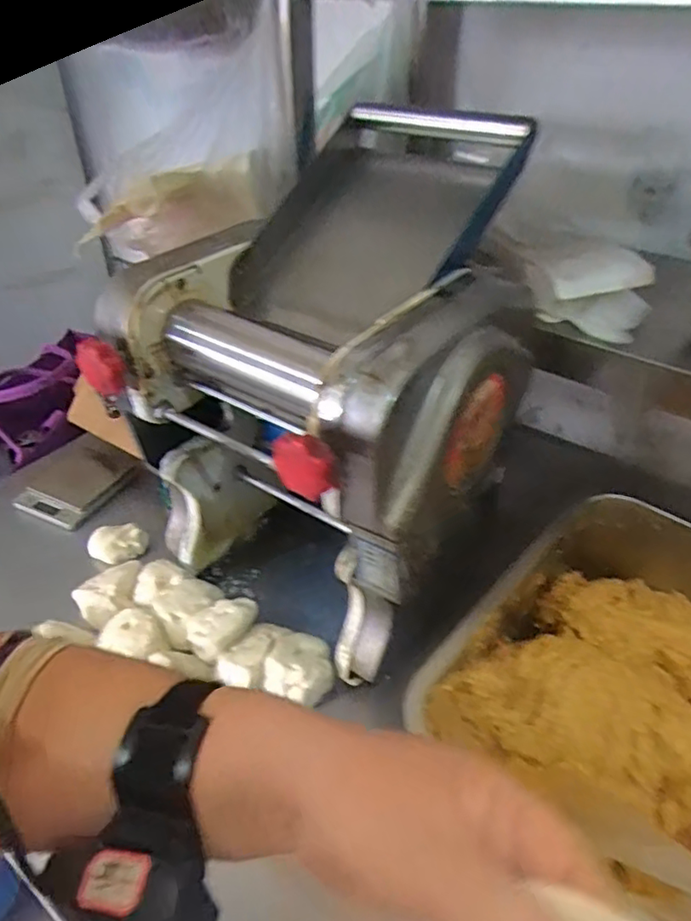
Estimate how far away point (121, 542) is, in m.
0.721
